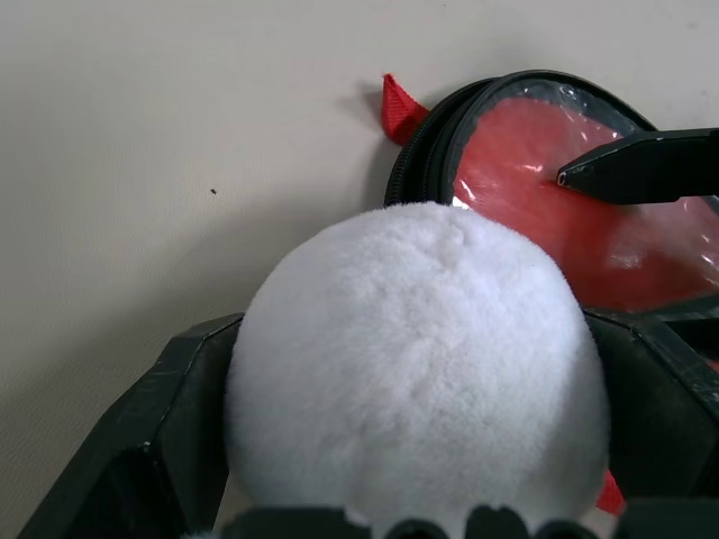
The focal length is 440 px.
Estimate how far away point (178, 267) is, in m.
0.122
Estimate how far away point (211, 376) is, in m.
0.075
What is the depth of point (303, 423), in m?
0.067
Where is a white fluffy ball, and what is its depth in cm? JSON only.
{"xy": [417, 358], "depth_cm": 6.8}
